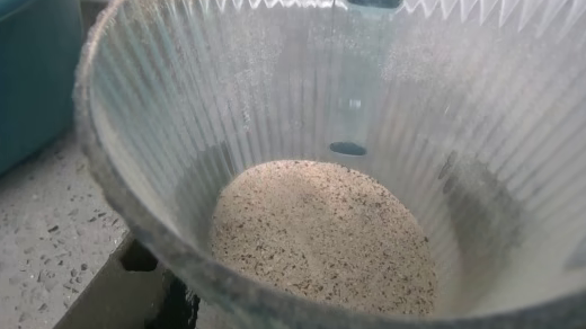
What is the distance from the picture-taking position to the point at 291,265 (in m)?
0.138

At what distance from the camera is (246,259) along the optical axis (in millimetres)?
139

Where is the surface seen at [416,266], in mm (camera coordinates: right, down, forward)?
(48, 39, 138)

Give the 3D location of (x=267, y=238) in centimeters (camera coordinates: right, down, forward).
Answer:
(-1.0, 2.9, 14.4)

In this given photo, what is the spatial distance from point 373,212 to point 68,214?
13.1 cm

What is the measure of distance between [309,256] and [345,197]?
0.103ft

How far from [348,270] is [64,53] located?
0.450 feet

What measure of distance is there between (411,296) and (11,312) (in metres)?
0.147

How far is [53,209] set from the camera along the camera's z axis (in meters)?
0.161

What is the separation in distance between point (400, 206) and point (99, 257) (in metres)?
0.125

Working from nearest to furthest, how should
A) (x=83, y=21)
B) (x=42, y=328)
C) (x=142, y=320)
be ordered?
1. (x=142, y=320)
2. (x=42, y=328)
3. (x=83, y=21)

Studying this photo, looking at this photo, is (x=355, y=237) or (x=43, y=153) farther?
(x=43, y=153)

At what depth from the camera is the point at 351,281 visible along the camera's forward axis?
13.4 centimetres

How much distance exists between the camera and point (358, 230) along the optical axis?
0.147 m

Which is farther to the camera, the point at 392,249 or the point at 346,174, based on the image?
the point at 346,174

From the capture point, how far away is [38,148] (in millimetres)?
168

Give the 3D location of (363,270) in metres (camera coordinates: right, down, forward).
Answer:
(0.027, 0.041, 0.137)

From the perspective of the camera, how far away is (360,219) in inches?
5.94

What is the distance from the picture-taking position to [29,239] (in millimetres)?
152

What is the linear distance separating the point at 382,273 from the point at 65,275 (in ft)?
0.403

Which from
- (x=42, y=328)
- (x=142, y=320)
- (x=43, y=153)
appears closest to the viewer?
(x=142, y=320)

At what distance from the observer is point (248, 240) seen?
0.471 feet
